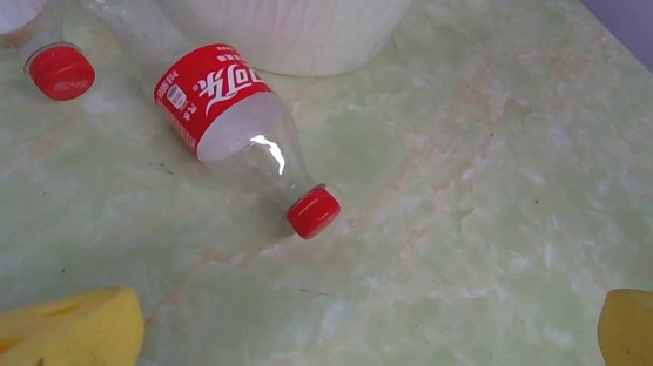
To avoid the bottle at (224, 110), the gripper should sidestep right.
On the horizontal axis of the image, the red cap at (318, 207) is positioned relative to the gripper on the left.
Along the image's vertical axis, the bottle is displaced from the red cap at (318, 207) in this direction: up.
